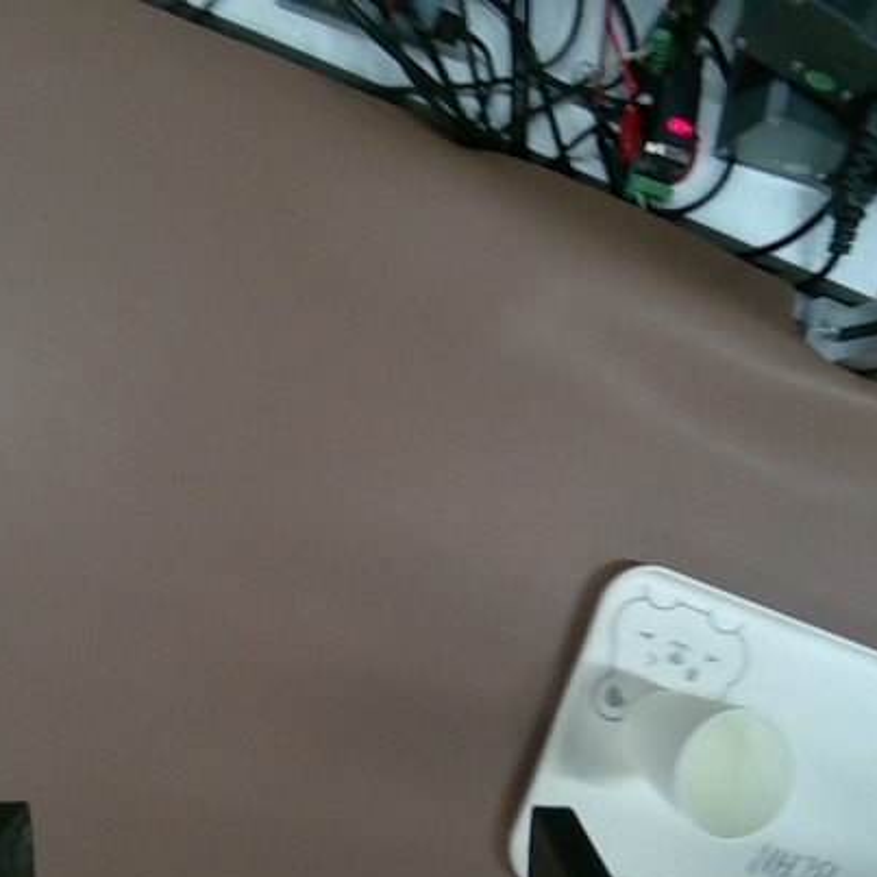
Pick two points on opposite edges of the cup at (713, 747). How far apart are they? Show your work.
Physical size ≈ 6.6 cm
Edge pixels: (669, 799), (746, 710)
Apparent size = sqrt((746 - 669)^2 + (799 - 710)^2) = 118 px
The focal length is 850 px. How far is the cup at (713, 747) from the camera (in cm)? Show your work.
Depth = focal length * physical size / apparent size = 850 * 6.6 / 118 = 47.5 cm
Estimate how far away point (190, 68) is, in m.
0.473
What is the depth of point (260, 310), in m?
0.488
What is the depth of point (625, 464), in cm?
53.2
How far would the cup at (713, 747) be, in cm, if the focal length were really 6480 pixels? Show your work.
Depth = focal length * physical size / apparent size = 6480 * 6.6 / 118 = 362.4 cm
